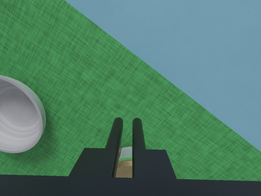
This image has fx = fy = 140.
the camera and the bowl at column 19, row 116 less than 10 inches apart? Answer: Yes.
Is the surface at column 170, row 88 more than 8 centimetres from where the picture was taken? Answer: Yes.
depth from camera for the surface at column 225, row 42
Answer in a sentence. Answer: The camera is separated from the surface at column 225, row 42 by 15.3 centimetres.
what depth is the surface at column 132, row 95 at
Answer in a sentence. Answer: The estimated depth of the surface at column 132, row 95 from the camera is 17.6 centimetres.
